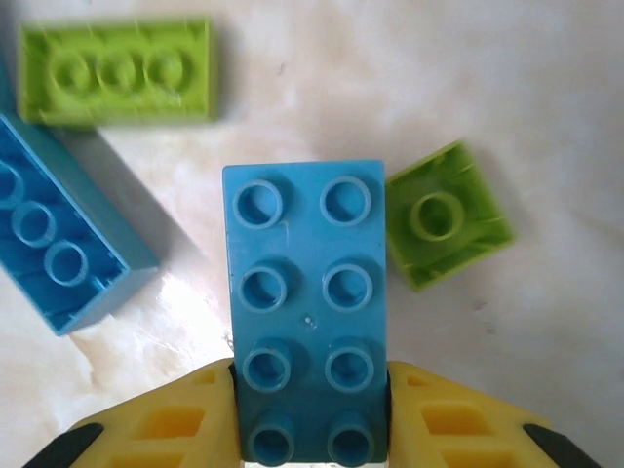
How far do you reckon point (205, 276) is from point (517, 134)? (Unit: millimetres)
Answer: 115 millimetres
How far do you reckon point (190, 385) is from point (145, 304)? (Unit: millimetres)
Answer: 68 millimetres
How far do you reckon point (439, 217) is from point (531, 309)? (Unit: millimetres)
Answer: 46 millimetres
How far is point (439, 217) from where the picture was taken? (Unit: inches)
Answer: 4 inches
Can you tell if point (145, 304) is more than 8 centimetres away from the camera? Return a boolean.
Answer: true
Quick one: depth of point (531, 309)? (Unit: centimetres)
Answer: 12 centimetres
